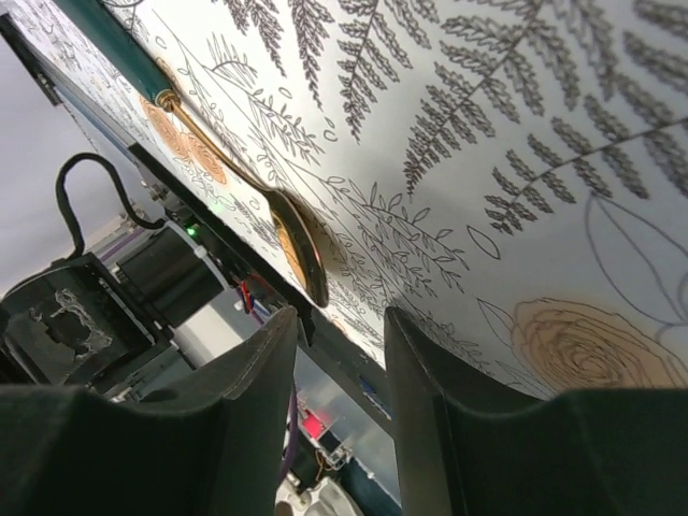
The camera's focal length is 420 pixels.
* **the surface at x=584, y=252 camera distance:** 7.1 cm
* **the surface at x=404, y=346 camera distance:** 10.7 cm
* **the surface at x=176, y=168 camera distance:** 25.7 cm
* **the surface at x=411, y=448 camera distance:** 9.1 cm
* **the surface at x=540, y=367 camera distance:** 10.4 cm
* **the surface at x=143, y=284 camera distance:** 27.0 cm
